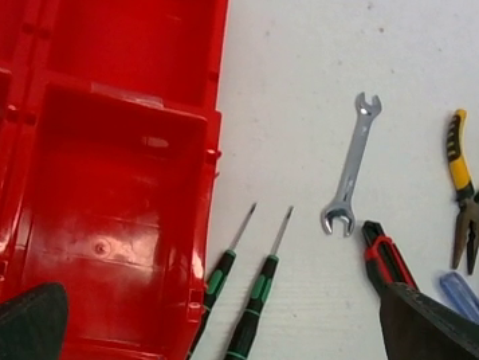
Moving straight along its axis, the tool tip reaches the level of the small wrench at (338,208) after 9 inches.
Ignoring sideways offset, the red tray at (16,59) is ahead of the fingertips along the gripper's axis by 8 inches.
